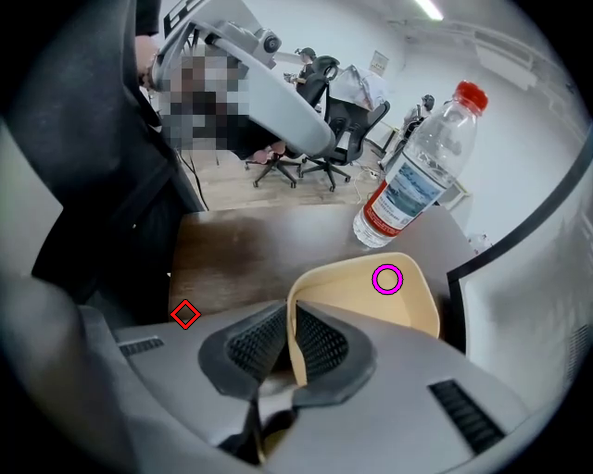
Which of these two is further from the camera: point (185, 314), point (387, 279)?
The more distant is point (387, 279).
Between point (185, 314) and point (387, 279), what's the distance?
It's about 23.1 cm.
